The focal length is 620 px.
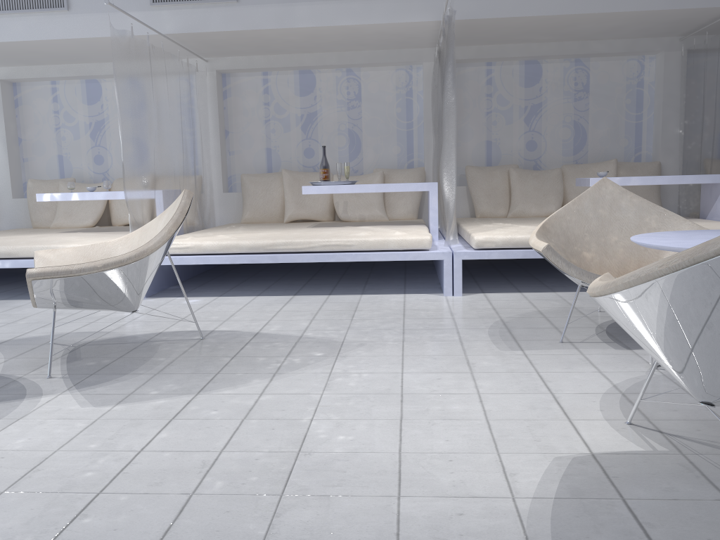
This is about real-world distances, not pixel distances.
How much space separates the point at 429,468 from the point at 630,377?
1101 mm

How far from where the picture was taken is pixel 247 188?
20.0ft

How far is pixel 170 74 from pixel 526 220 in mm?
3222

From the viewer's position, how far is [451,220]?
4131 millimetres

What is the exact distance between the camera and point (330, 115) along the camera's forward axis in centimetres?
622

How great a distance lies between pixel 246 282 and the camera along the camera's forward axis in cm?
499

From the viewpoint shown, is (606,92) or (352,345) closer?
(352,345)

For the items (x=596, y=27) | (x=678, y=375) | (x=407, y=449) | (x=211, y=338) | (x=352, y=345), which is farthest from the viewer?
(x=596, y=27)

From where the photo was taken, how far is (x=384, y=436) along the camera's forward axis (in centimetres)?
190

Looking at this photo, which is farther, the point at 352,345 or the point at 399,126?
the point at 399,126

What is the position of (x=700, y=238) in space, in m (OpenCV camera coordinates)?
(1.22, -0.11, 2.22)

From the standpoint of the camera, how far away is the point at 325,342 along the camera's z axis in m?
3.04

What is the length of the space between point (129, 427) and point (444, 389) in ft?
3.62

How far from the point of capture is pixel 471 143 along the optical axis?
6.15 metres

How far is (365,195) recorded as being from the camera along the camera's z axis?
19.4 ft

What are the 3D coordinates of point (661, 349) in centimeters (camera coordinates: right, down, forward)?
(73, 19, 150)

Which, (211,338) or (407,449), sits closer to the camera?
(407,449)

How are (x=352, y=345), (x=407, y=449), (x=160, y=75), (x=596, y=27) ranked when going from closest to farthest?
(x=407, y=449)
(x=352, y=345)
(x=160, y=75)
(x=596, y=27)

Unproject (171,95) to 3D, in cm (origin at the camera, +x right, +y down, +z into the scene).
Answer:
(-155, -143, 512)

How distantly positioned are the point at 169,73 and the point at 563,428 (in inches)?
173

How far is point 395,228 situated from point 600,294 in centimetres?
323

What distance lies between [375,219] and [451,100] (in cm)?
195

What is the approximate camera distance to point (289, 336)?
3.18m
